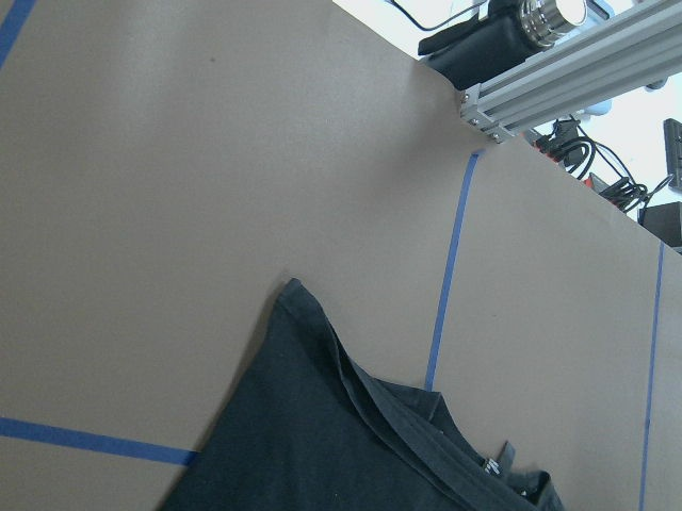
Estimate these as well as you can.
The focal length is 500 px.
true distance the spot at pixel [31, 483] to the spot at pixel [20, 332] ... 0.090 m.
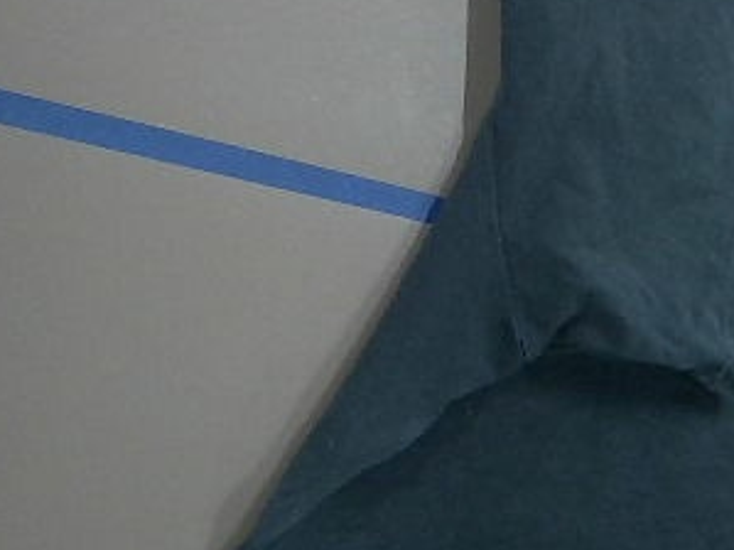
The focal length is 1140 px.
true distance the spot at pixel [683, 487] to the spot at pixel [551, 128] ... 0.132 m.
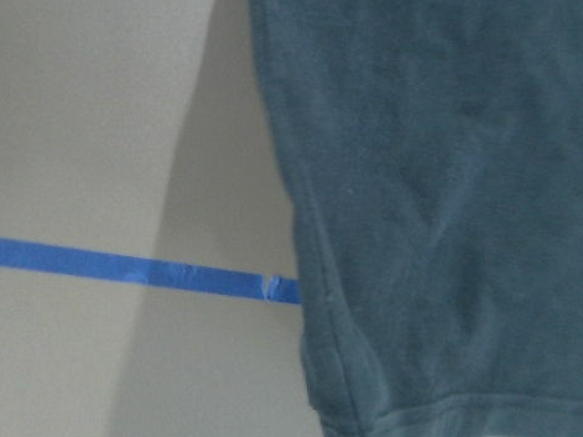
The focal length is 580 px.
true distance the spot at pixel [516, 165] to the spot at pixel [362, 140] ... 0.073 m.
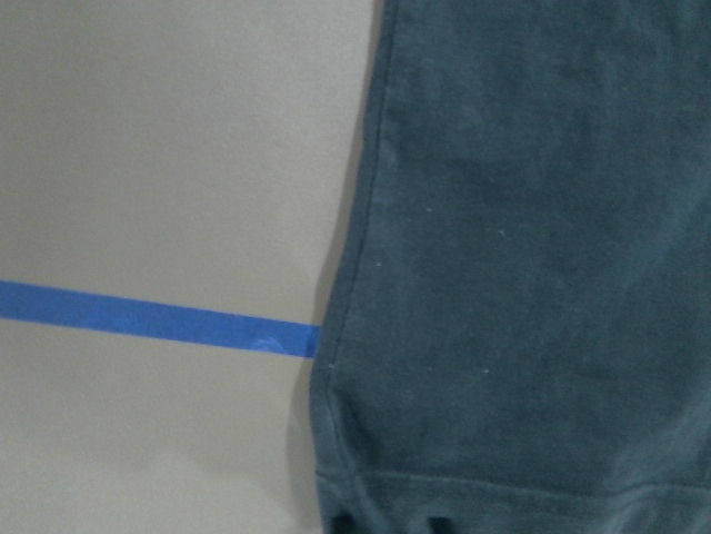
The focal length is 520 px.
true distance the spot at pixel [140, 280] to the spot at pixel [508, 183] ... 0.111 m.
